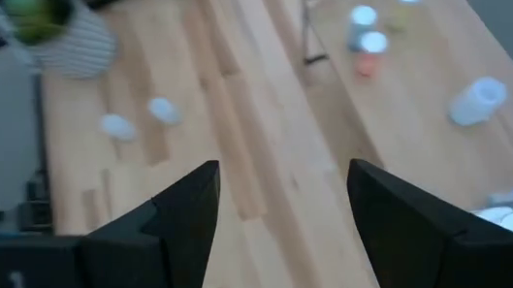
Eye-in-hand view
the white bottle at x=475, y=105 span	62mm
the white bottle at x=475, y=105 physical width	36mm
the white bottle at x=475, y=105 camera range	317mm
